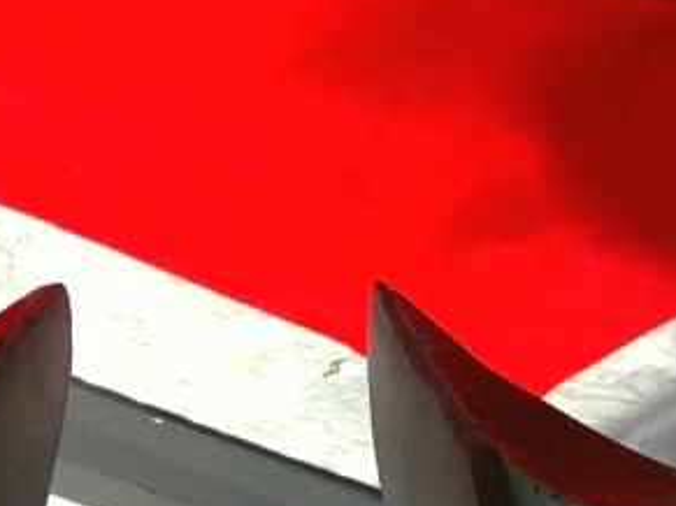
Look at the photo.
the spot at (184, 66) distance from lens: 178 millimeters
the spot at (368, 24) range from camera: 160 millimeters
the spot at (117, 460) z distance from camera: 361 millimeters
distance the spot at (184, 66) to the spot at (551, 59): 70 millimeters
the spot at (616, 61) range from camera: 150 millimeters
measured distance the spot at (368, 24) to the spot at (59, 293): 71 millimeters
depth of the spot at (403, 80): 167 millimeters
